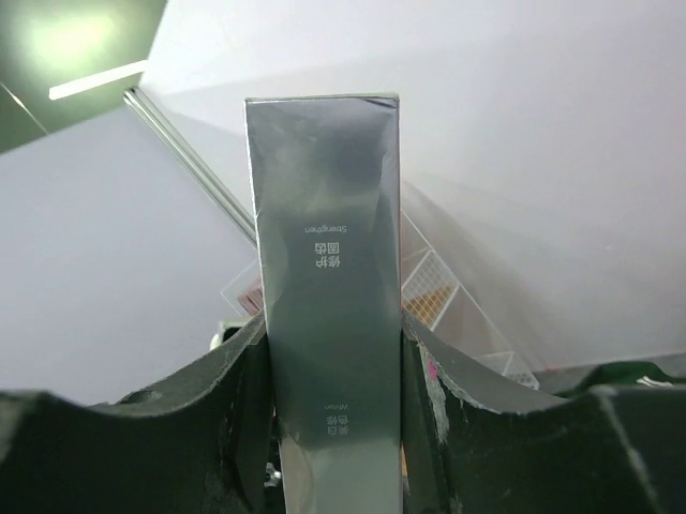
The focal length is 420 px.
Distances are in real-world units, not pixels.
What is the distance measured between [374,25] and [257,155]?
0.557m

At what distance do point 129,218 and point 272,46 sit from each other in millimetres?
437

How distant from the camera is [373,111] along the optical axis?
3.95 inches

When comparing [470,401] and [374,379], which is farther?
[374,379]

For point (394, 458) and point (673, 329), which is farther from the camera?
point (673, 329)

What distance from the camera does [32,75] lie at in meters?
1.435

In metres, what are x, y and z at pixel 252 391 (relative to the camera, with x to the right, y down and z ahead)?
(-0.021, 0.031, 0.098)

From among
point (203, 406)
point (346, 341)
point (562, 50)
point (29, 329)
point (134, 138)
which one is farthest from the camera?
point (134, 138)

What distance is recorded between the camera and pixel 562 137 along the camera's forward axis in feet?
1.716

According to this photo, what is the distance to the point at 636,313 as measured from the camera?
604mm

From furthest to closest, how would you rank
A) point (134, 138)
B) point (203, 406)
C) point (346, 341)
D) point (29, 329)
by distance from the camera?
point (134, 138), point (29, 329), point (346, 341), point (203, 406)

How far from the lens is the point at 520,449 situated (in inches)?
1.94

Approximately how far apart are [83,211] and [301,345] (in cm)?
83.0

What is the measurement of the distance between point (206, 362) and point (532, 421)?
0.234 feet

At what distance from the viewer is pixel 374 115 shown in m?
0.101

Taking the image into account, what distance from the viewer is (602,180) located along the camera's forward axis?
525 mm

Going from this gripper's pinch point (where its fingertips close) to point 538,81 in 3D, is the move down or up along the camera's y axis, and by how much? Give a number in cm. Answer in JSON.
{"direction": "up", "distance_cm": 23.4}

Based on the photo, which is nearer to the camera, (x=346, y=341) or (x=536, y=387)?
(x=346, y=341)

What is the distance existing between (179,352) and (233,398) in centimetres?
78.7

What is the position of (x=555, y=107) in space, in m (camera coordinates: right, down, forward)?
(0.262, -0.184, 0.507)

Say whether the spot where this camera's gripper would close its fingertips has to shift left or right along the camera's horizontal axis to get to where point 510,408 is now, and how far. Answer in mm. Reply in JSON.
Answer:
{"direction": "right", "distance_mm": 28}

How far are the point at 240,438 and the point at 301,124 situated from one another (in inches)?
2.82

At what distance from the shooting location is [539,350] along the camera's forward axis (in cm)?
74.5

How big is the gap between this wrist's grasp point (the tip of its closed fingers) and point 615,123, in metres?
0.497

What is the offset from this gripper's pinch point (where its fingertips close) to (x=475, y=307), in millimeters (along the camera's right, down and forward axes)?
(248, 71, 617)

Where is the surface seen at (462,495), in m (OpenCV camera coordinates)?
(0.020, 0.039, 0.068)

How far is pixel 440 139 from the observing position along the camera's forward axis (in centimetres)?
61.4
